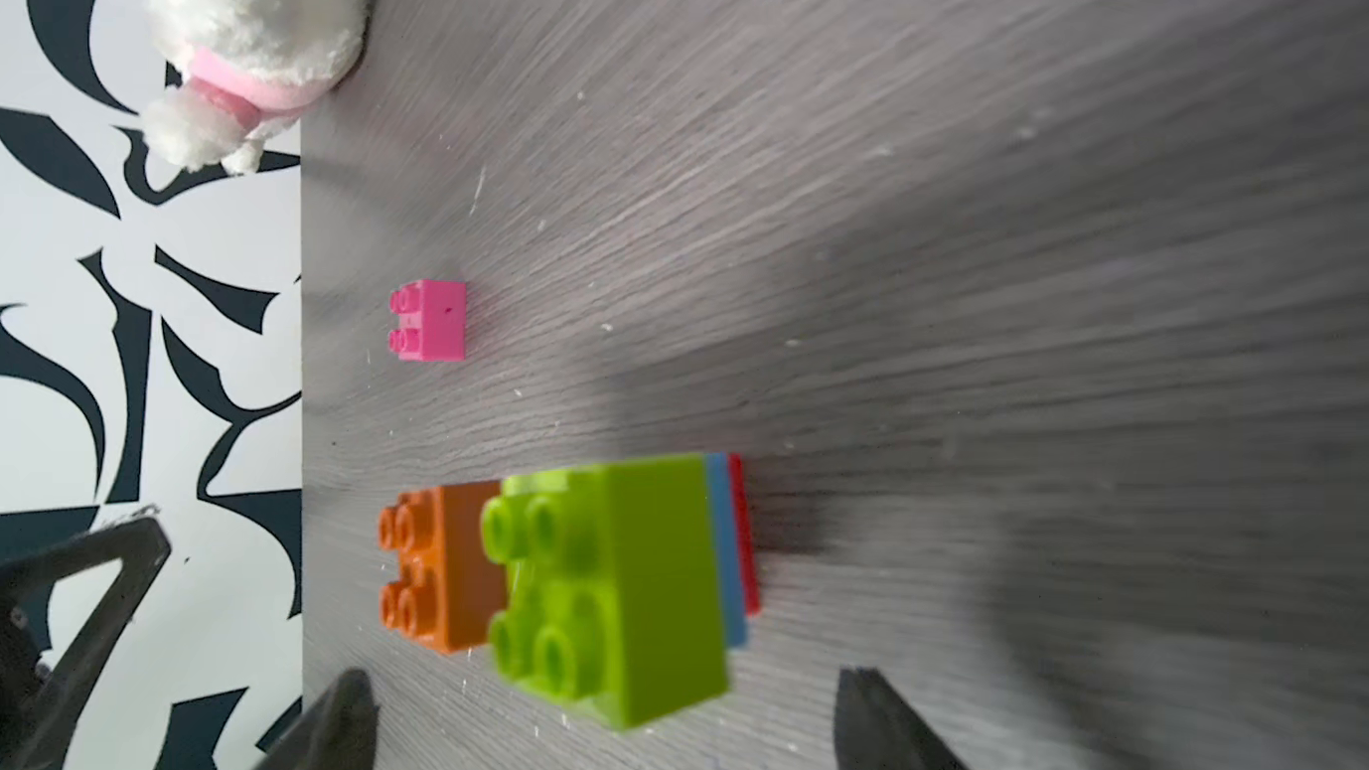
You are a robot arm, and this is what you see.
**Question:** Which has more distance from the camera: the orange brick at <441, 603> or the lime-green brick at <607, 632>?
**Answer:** The orange brick.

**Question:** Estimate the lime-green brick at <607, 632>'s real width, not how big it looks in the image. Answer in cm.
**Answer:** Around 3.2 centimeters.

